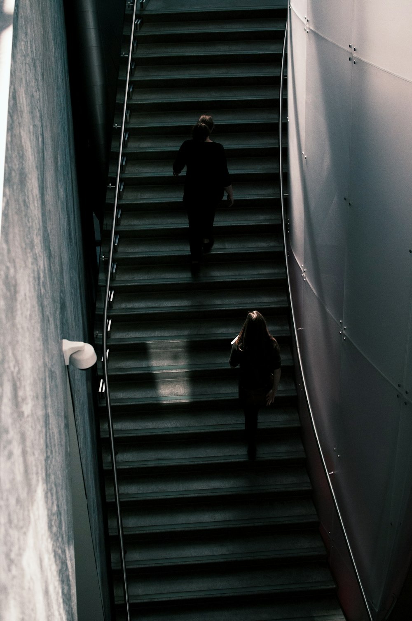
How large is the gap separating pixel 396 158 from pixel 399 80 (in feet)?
1.41

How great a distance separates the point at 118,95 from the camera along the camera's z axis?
277 inches

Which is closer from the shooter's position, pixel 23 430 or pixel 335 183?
pixel 23 430

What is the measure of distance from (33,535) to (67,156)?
3.76 meters

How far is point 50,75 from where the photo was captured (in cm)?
397

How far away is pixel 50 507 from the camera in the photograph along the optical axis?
223 cm

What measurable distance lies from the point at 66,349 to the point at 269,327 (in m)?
3.69

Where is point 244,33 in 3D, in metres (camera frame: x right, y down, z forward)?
(0.50, -3.62, 7.83)

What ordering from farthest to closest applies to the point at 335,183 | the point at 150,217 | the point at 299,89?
the point at 150,217 → the point at 299,89 → the point at 335,183

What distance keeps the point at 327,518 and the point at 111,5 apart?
8.86 m

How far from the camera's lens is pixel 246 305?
6559mm

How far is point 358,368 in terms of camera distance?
436 cm

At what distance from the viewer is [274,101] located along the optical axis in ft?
24.5

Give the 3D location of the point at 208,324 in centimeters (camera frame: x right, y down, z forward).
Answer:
(3, 15, 655)

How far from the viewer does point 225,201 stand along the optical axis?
7.07 m

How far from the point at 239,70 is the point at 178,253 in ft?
8.97

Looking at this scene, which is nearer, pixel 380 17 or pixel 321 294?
pixel 380 17

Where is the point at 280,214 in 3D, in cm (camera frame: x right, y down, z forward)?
(87, -112, 696)

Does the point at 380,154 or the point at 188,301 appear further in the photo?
the point at 188,301

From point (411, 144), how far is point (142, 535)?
4129mm

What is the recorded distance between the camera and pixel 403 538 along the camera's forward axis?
3730 millimetres

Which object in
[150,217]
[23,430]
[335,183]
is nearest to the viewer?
[23,430]

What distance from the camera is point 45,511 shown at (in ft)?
6.92
